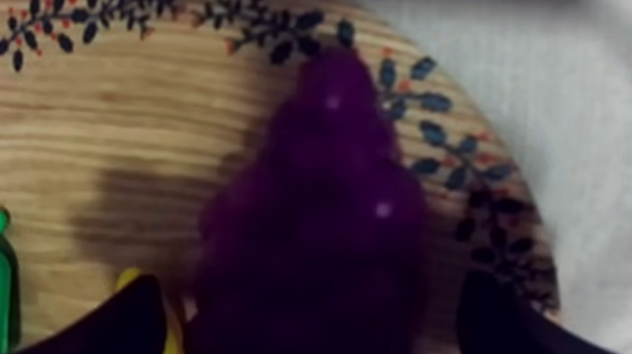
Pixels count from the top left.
farther target (point (274, 340), point (473, 171)):
point (473, 171)
3D distance between point (274, 340) and point (123, 234) (centimeters):
7.8
closer one (point (123, 234), point (194, 338)):
point (194, 338)
proximity winner point (438, 250) vs point (218, 212):
point (218, 212)
point (512, 279) observed depth (centimeters):
13.9
